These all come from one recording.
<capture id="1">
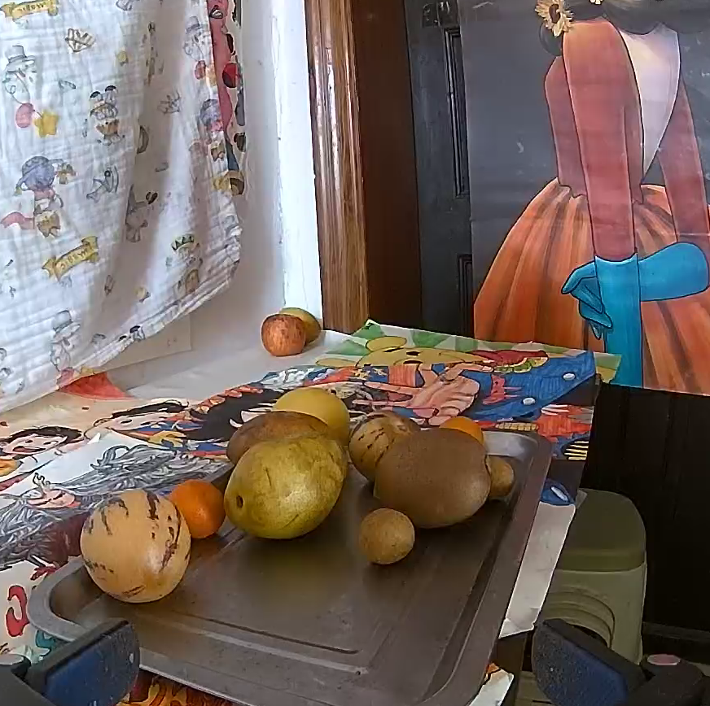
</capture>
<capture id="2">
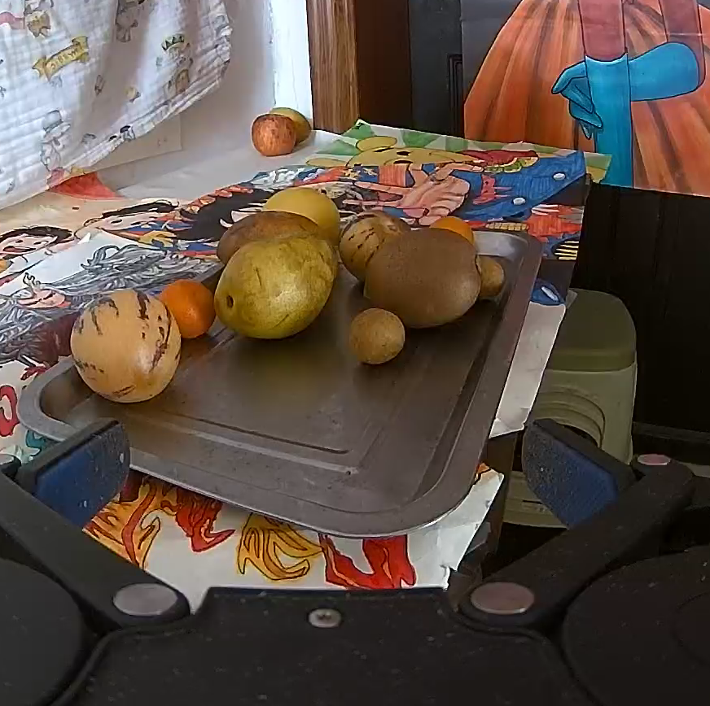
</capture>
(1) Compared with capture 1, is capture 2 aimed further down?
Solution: yes
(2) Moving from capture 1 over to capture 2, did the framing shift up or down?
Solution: down
